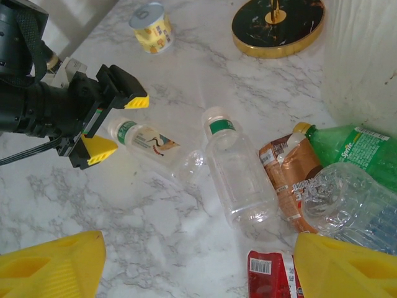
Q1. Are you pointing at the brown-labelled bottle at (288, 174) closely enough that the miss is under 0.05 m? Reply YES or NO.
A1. NO

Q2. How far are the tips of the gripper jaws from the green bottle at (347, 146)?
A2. Around 0.223 m to the green bottle at (347, 146).

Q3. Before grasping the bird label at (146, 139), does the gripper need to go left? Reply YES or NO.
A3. YES

